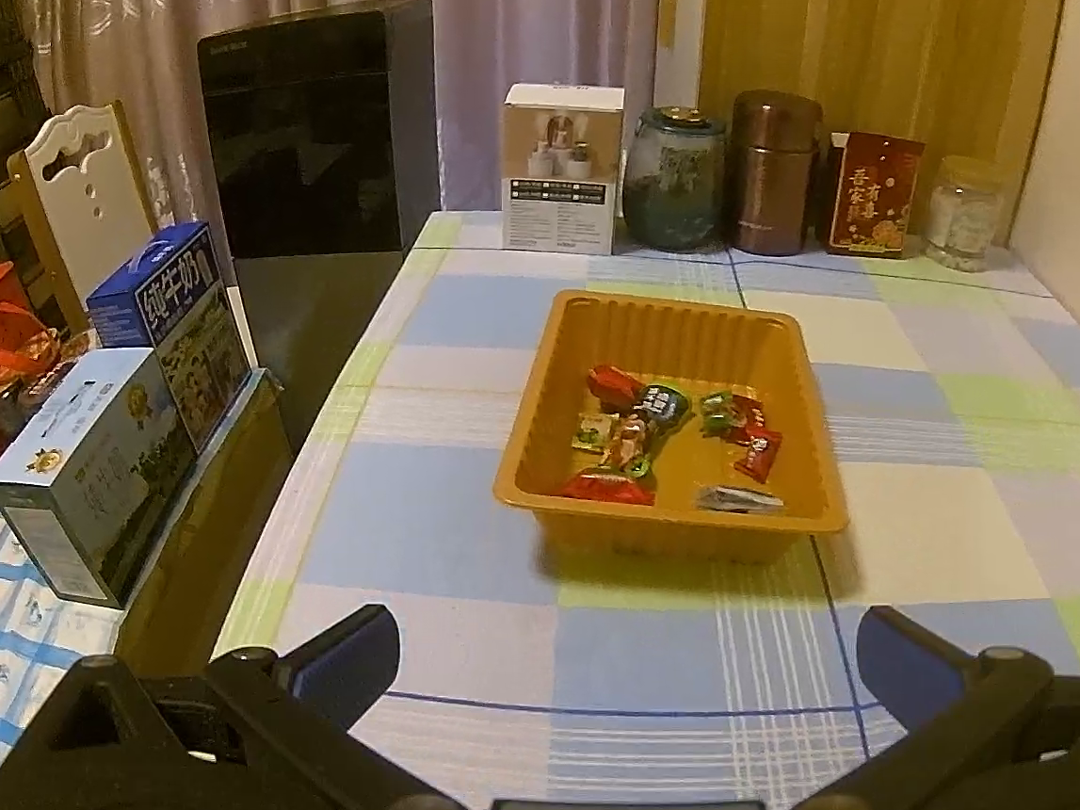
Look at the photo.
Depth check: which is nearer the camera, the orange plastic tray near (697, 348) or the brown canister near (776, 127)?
The orange plastic tray is closer.

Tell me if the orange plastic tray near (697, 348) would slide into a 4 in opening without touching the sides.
no

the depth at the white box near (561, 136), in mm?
Around 721 mm.

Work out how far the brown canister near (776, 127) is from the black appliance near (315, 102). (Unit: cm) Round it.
Roughly 63 cm.

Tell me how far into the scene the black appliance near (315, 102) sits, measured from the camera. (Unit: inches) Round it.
The depth is 33 in.

